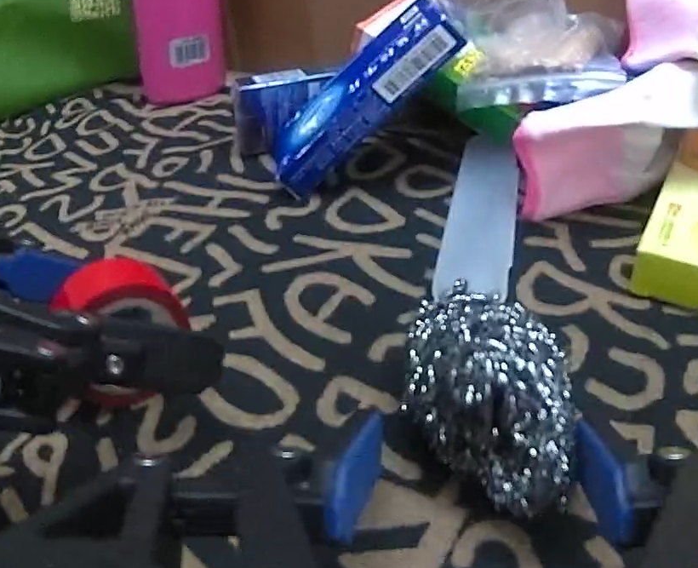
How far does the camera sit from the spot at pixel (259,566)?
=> Estimated at 6.7 cm.
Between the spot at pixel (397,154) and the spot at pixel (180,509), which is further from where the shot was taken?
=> The spot at pixel (397,154), it's more distant.
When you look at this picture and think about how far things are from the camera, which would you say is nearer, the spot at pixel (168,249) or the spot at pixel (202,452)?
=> It's the spot at pixel (202,452).
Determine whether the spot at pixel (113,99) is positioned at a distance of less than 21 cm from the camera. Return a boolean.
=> false
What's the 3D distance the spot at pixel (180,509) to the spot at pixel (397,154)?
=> Best guess: 27.5 cm.
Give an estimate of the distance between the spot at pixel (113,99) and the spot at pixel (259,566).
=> I get 46.5 cm.
